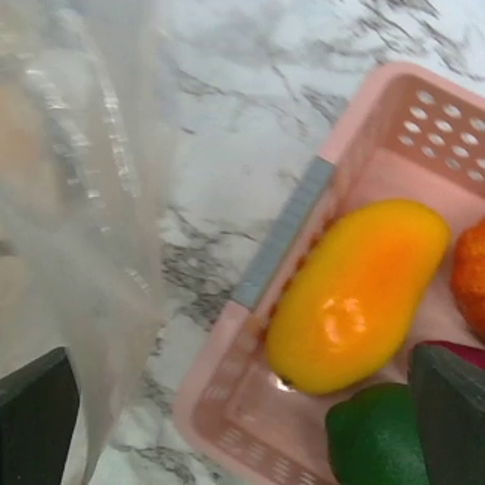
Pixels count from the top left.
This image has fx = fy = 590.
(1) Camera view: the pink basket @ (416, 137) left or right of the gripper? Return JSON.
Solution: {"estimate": "right"}
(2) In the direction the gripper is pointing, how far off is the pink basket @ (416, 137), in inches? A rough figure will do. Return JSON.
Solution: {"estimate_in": 8}
